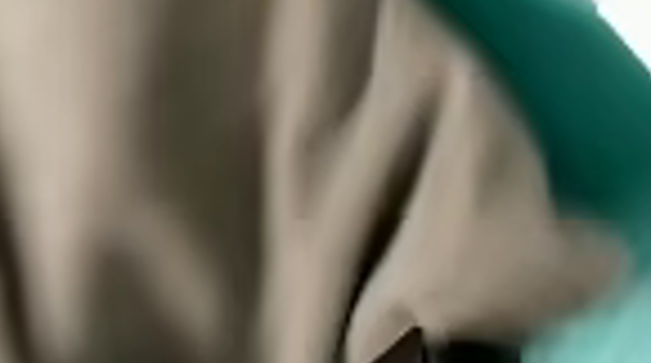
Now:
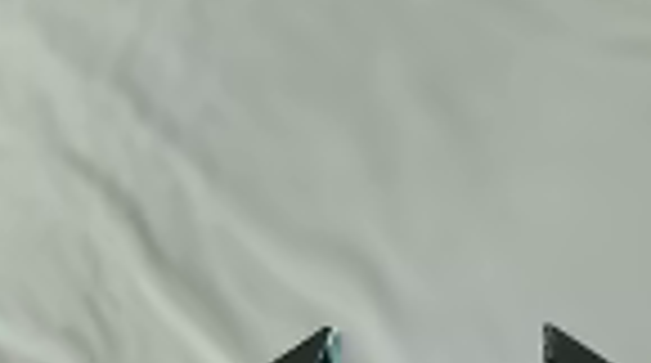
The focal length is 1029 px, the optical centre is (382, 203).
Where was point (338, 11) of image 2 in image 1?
out of view
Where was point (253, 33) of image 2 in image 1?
out of view
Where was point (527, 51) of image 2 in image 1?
out of view
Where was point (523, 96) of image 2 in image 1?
out of view
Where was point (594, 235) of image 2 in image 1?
out of view
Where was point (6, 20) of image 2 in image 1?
out of view
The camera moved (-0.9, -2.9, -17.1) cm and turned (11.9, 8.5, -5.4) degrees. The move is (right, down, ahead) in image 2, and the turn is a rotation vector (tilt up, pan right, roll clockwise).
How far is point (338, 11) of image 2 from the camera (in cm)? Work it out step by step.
Match in image 1: out of view, so can't triangulate
Estimated depth ≈ 32.7 cm
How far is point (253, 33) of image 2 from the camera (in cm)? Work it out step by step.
Match in image 1: out of view, so can't triangulate
Estimated depth ≈ 34.2 cm
